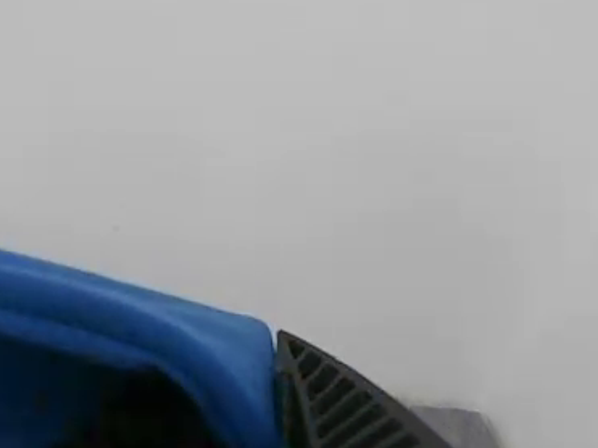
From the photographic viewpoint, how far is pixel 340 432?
0.104m

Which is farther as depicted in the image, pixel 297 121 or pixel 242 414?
pixel 297 121

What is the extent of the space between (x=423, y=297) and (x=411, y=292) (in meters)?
0.016

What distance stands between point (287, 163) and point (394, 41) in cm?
13.5

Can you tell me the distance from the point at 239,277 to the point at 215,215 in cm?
7.1

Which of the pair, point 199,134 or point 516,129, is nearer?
point 199,134

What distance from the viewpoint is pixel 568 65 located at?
64.6 centimetres

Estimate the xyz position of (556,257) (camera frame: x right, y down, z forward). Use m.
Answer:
(0.273, 0.035, 0.764)

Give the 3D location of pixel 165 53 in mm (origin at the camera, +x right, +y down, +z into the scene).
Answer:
(-100, -127, 545)

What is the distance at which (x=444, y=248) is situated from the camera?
2.355 feet

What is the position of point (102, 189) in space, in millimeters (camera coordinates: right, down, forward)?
(-157, -28, 588)

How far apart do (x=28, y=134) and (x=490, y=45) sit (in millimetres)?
381

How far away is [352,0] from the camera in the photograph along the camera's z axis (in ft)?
1.843

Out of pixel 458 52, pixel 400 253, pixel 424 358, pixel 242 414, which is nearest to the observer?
pixel 242 414

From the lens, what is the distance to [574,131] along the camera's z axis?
686 mm

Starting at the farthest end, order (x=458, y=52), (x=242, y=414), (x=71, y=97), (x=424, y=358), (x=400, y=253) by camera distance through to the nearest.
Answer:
1. (x=424, y=358)
2. (x=400, y=253)
3. (x=458, y=52)
4. (x=71, y=97)
5. (x=242, y=414)

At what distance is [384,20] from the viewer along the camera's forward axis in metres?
0.578

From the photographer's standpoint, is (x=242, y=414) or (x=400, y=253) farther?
(x=400, y=253)

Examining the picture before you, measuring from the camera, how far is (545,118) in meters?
0.669

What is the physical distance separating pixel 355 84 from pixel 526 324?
364mm

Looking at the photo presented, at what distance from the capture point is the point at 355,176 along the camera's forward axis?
64.6 cm

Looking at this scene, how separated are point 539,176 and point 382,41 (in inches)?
8.95

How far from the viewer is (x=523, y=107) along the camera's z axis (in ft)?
2.150
